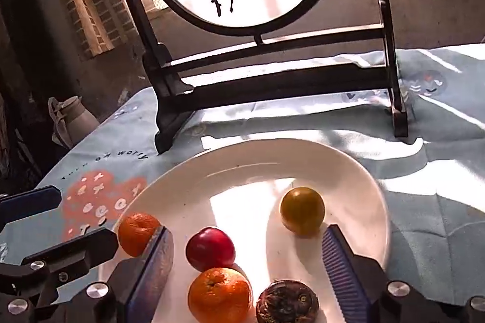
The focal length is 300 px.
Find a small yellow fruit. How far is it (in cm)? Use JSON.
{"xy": [303, 210], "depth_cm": 23.0}
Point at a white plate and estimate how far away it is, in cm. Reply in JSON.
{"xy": [230, 187], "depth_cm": 32.5}
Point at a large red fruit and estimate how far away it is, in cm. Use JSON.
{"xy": [209, 249], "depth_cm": 22.2}
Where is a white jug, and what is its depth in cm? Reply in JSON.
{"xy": [74, 122], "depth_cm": 93.3}
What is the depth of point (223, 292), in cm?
18.2
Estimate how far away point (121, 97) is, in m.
1.078
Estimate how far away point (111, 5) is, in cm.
97.0
